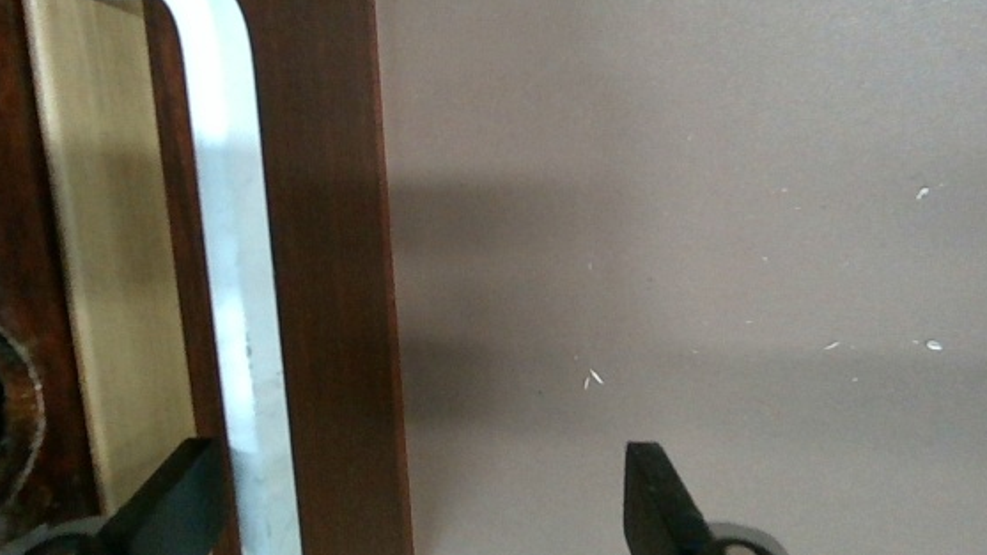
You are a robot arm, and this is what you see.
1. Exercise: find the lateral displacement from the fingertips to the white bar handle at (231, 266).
left: 3.4 cm
